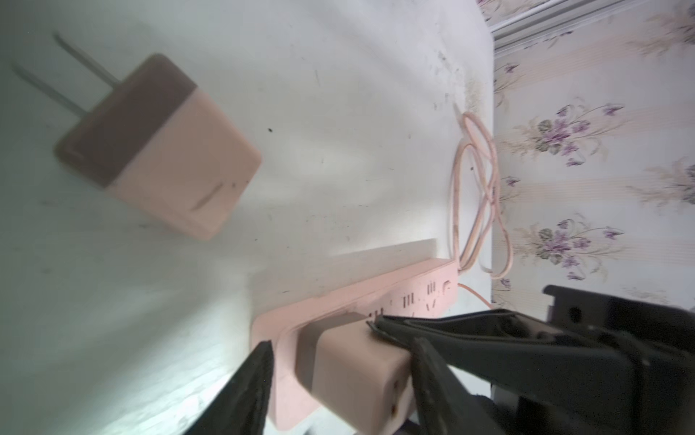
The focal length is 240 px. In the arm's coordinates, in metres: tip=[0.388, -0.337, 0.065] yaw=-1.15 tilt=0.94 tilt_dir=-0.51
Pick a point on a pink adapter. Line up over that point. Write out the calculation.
Pink adapter: pixel (353, 376)
Going straight down, the gripper lands at: (339, 350)
Offset right in the picture ≈ -0.003 m
Offset up in the picture ≈ -0.004 m
Picture right, in the arm's axes = (cos(yaw), sin(yaw)) = (cos(-1.15), sin(-1.15)) = (0.408, -0.913)
Picture up, in the arm's axes = (-sin(yaw), cos(yaw)) = (0.913, 0.408)
Move = offset right × picture right + offset up × picture up = -0.003 × (0.408, -0.913) + (-0.004) × (0.913, 0.408) = (-0.005, 0.001) m
Goal = tip + move = (0.388, -0.337) + (-0.005, 0.001) = (0.383, -0.336) m
Distance to move = √((-0.005)² + 0.001²) = 0.005 m
Lined up already (within 0.02 m)? 0.005 < 0.02, so yes
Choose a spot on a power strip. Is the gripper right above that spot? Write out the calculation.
Power strip: pixel (395, 294)
Going straight down, the gripper lands at: (339, 350)
Offset right in the picture ≈ 0.078 m
Offset up in the picture ≈ 0.001 m
Picture right, in the arm's axes = (cos(yaw), sin(yaw)) = (cos(-1.15), sin(-1.15)) = (0.408, -0.913)
Picture up, in the arm's axes = (-sin(yaw), cos(yaw)) = (0.913, 0.408)
Move = offset right × picture right + offset up × picture up = 0.078 × (0.408, -0.913) + 0.001 × (0.913, 0.408) = (0.033, -0.071) m
Goal = tip + move = (0.388, -0.337) + (0.033, -0.071) = (0.421, -0.408) m
Distance to move = √(0.033² + (-0.071)²) = 0.078 m
Lined up (within 0.02 m)? 0.078 ≥ 0.02, so no
